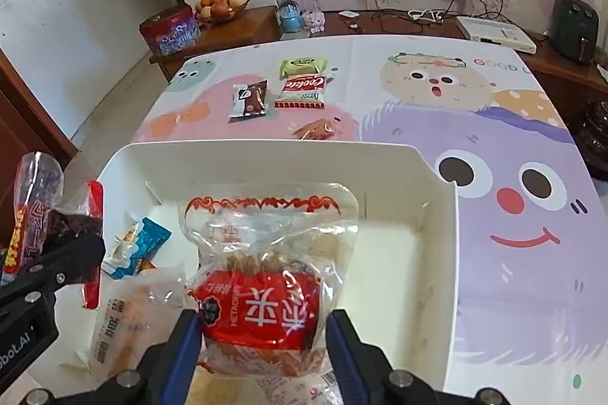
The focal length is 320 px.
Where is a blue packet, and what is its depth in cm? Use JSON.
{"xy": [144, 238], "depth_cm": 31.5}
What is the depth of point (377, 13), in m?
1.168
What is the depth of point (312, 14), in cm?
114.0
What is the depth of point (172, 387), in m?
0.079
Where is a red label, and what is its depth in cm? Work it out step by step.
Position in the image: (268, 311)
Edge pixels: (199, 308), (318, 311)
Apparent span = sqrt((318 - 199)**2 + (311 - 308)**2) = 119 px
Real span ~ 4.3 cm
Depth = focal length * real span / apparent span = 320 * 4.3 / 119 = 11.6 cm
